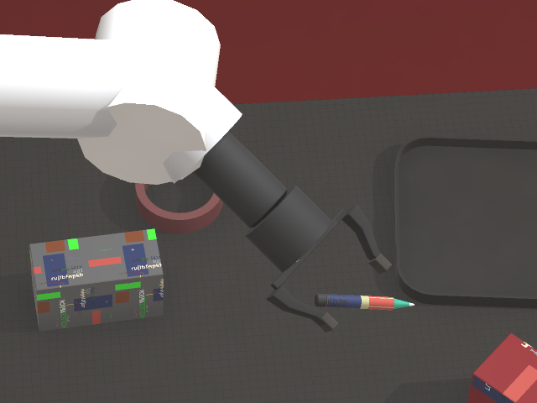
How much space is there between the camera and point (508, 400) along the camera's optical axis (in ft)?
7.809

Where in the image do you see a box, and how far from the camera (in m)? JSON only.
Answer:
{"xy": [96, 280], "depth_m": 2.450}

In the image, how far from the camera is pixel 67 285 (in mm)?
2445

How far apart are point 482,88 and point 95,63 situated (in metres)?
1.616

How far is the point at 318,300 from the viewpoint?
6.851 feet

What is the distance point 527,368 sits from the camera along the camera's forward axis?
7.866 ft

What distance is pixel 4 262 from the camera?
255.1 centimetres

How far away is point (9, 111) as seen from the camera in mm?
1964

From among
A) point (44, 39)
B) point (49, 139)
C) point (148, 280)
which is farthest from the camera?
point (49, 139)

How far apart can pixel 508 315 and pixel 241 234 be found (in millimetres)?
295

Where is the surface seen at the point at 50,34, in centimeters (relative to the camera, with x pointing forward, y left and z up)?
(359.4, 32.2, 24.6)

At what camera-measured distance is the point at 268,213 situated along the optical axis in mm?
2075

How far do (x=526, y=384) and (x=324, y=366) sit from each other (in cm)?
22.0

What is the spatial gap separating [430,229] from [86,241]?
0.376 metres

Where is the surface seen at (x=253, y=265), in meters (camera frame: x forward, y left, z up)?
(2.559, 0.015, -0.068)

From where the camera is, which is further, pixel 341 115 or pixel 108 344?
pixel 341 115

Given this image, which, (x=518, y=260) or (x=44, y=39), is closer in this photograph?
(x=44, y=39)

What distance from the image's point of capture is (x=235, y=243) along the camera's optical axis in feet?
8.454
